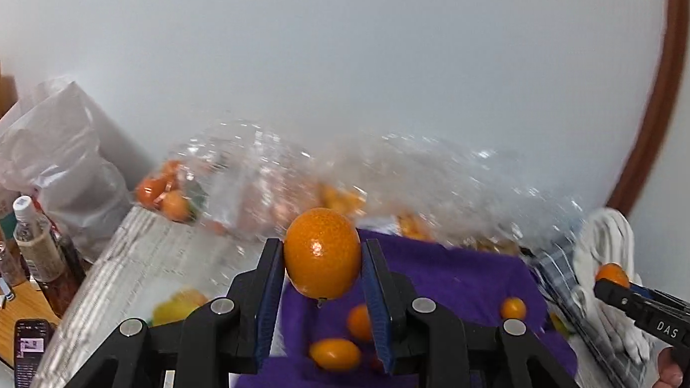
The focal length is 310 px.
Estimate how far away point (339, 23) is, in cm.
37.2
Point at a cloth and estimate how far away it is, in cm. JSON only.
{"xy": [552, 267], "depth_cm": 37.3}
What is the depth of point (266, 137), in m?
0.360
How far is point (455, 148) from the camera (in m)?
0.402
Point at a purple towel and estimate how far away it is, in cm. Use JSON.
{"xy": [466, 281], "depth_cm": 36.4}
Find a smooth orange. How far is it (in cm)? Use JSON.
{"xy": [322, 242], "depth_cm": 10.9}
